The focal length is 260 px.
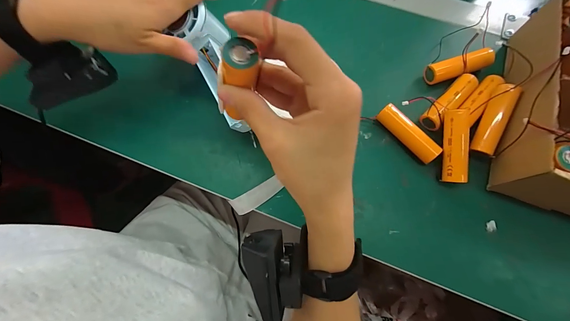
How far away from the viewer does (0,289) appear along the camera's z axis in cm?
15.9

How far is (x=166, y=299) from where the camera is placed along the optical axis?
21.8cm

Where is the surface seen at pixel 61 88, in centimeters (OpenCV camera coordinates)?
(-20.5, -6.6, 24.1)

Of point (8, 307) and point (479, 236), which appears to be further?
point (479, 236)

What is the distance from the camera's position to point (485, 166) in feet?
0.910

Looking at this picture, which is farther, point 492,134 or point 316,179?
point 492,134

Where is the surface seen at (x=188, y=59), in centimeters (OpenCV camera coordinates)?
(-9.1, -9.4, 24.7)

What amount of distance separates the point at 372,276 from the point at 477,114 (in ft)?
1.910

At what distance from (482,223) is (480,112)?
0.113 m

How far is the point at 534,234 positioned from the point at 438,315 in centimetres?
63.4

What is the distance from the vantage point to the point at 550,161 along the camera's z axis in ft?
0.678

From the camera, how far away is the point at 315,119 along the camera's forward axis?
141 millimetres

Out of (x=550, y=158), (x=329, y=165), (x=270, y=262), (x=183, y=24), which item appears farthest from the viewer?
(x=183, y=24)

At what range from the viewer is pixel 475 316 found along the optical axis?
2.283ft

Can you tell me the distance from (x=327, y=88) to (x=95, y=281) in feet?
0.704

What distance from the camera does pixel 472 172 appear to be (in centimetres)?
27.5

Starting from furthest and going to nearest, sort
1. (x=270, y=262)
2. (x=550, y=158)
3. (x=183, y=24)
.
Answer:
(x=183, y=24)
(x=550, y=158)
(x=270, y=262)

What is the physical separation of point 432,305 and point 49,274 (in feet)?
2.983

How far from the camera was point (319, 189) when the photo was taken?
15.3 cm

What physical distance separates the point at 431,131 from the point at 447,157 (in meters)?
0.037

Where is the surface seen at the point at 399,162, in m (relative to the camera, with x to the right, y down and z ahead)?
(0.123, 0.002, 0.282)

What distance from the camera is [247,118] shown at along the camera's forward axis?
6.19 inches

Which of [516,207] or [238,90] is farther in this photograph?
[516,207]
